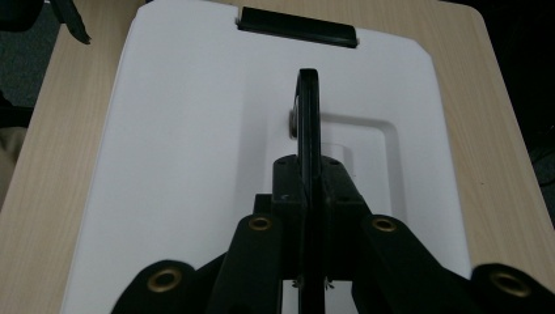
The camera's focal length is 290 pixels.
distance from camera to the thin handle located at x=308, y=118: 0.099 m
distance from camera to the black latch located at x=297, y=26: 0.151 m
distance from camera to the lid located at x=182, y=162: 0.109 m
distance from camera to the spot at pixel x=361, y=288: 0.070 m
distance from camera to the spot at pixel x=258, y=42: 0.145 m
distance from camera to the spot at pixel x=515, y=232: 0.350 m
